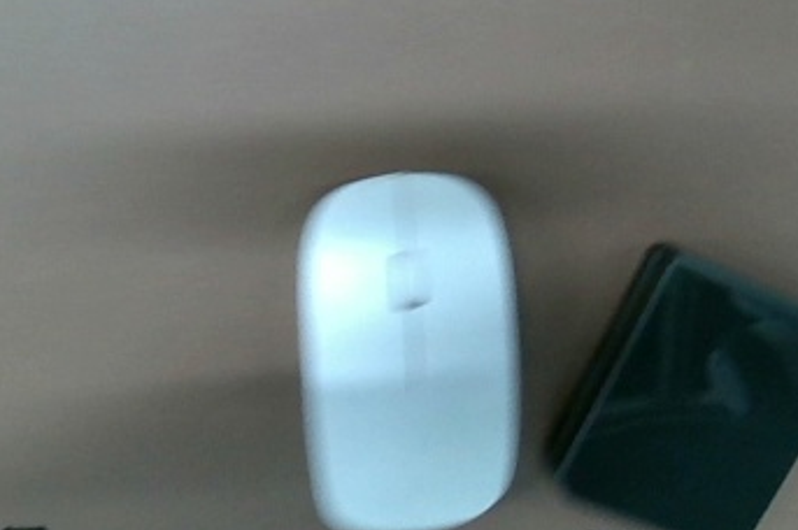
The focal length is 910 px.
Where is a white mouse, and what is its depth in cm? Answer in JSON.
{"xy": [405, 259], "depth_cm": 25.7}
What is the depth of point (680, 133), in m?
0.275
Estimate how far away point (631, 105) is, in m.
0.271
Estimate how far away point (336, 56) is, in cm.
25.7
